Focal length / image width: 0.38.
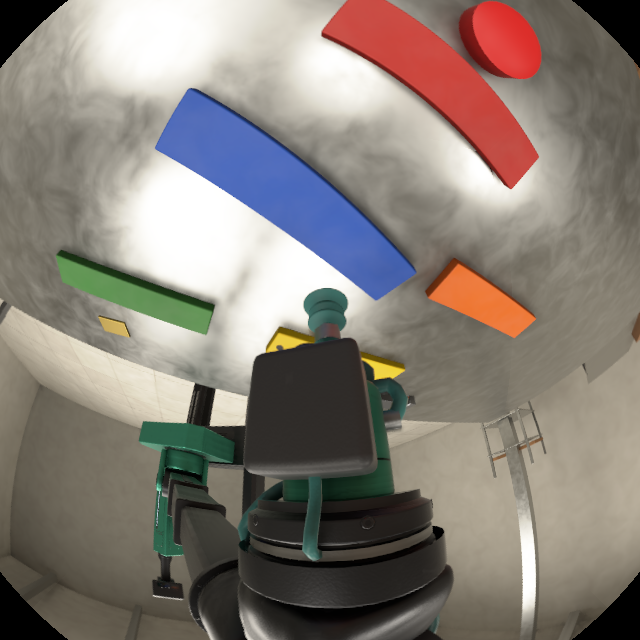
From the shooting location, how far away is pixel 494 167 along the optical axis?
0.508 feet

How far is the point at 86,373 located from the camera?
2277 millimetres

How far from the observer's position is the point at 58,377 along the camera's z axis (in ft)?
8.271

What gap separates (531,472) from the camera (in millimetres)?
2272

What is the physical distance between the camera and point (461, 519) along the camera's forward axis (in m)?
2.894

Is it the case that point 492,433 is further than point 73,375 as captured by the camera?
Yes

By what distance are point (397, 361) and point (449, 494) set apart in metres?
4.991

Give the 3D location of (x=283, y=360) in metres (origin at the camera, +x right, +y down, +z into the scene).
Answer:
(-0.010, 0.011, 0.067)

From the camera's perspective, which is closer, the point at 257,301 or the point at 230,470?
the point at 257,301

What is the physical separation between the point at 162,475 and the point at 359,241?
2.973 feet

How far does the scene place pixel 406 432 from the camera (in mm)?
4137

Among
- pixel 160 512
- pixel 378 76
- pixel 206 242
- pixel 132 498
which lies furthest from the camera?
pixel 132 498

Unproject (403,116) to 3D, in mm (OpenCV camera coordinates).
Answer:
(67, -164, 142)

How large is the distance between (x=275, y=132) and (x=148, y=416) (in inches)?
188.70

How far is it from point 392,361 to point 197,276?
1.086 feet

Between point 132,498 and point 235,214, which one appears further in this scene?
point 132,498

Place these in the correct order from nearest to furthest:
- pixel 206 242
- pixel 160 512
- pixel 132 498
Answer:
pixel 206 242
pixel 160 512
pixel 132 498

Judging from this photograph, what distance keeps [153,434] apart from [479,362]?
3.397 ft

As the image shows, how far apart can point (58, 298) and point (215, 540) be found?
45.3 centimetres

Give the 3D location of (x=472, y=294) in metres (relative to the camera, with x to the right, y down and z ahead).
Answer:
(0.199, -0.033, 0.277)

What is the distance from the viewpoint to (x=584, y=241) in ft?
0.684

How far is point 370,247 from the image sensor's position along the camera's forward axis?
0.227m

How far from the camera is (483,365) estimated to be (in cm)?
46.3
